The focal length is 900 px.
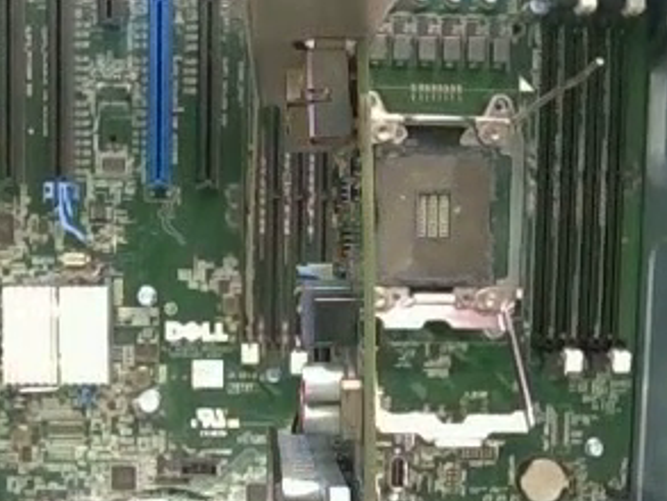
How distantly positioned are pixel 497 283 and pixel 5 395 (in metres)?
0.214

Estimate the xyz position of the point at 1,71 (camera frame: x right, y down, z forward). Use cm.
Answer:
(-13.7, -7.3, 36.8)

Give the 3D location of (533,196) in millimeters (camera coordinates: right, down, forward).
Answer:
(84, -22, 390)

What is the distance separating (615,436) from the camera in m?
0.395

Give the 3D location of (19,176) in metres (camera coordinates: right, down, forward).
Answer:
(-0.130, -0.030, 0.367)

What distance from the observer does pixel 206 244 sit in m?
0.377

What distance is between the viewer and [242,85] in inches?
14.87

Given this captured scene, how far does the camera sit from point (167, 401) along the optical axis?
375 millimetres

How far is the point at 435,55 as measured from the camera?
15.23 inches

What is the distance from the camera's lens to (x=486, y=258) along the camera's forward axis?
387 millimetres

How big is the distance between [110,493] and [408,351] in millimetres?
142

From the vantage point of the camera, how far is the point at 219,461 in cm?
37.7

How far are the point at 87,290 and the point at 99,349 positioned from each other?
0.99 inches

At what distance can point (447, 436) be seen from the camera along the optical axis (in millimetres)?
332

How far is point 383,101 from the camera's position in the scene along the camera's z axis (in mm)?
385

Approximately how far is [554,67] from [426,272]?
0.332 feet

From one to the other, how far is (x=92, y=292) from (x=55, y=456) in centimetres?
7.2
